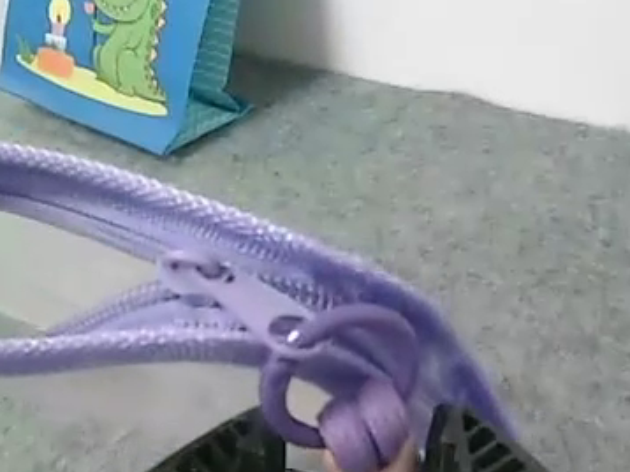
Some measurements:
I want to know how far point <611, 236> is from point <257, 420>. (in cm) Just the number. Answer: 32.1
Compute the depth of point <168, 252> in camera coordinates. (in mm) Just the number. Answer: 133
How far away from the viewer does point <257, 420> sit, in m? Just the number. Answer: 0.117
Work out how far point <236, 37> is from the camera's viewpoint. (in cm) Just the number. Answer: 63.5
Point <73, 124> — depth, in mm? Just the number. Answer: 587
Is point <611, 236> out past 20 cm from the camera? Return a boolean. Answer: true
